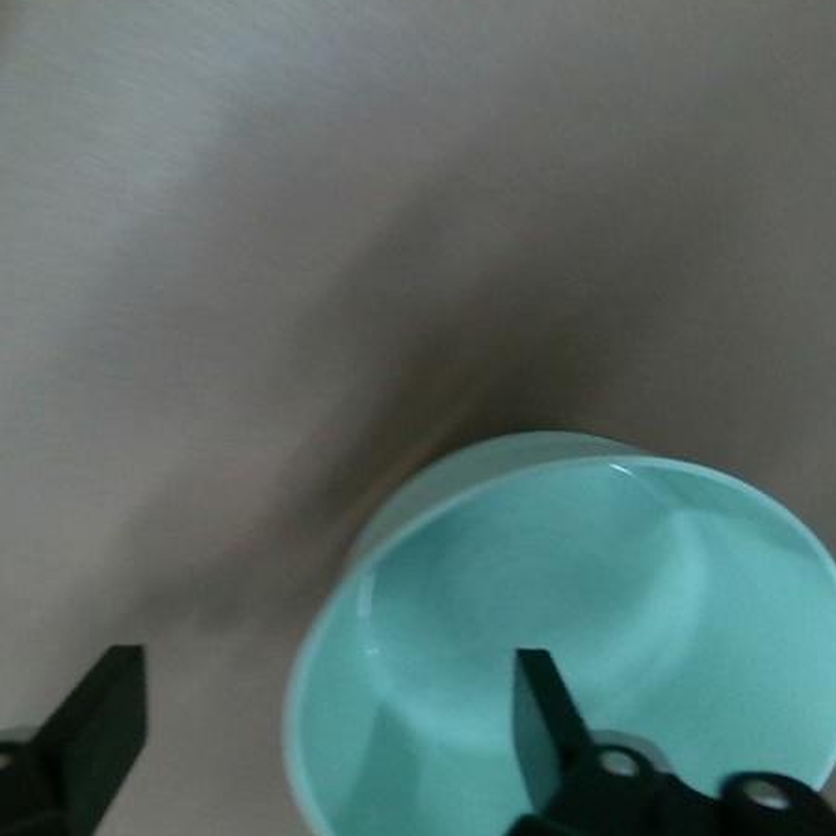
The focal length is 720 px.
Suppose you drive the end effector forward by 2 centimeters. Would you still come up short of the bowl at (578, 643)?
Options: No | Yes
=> Yes
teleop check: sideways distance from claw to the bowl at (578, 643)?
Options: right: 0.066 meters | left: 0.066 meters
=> right: 0.066 meters
